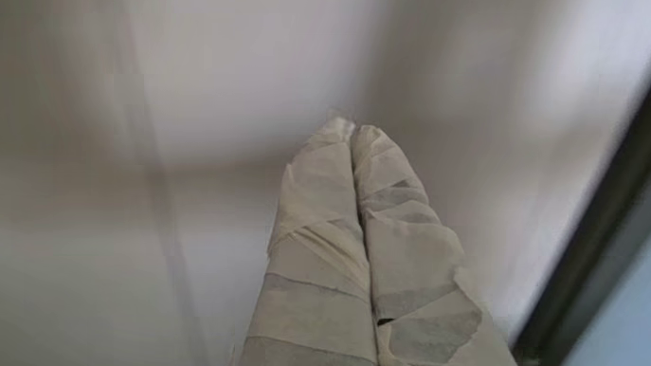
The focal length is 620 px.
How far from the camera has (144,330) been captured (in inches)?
31.36

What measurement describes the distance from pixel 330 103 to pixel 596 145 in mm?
339

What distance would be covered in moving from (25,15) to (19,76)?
0.186ft

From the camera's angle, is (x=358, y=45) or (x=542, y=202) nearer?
(x=358, y=45)

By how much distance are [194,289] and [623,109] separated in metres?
0.531

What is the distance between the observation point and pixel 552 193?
30.33 inches

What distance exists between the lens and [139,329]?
0.790 meters

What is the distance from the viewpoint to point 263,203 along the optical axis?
0.660 metres

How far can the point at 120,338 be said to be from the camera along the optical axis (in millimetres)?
795

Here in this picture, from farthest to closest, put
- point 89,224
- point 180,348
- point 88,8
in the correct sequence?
point 180,348, point 89,224, point 88,8

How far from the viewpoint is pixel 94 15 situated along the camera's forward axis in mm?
451

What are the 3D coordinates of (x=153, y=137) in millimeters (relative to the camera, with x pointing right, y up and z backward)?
(-156, 41, -554)

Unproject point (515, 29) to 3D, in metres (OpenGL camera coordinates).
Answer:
(0.170, 0.137, -0.561)

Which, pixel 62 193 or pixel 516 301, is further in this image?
pixel 516 301

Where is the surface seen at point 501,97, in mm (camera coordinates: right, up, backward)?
(175, 85, -622)

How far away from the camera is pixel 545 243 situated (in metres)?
0.858

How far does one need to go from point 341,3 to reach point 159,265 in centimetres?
37.2

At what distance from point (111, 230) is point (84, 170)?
95 mm

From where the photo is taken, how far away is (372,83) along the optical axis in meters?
0.568

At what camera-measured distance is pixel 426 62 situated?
0.564 meters

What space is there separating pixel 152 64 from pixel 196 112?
6.5 centimetres

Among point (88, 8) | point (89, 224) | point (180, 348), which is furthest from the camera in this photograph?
point (180, 348)

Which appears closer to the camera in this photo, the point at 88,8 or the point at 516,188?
the point at 88,8
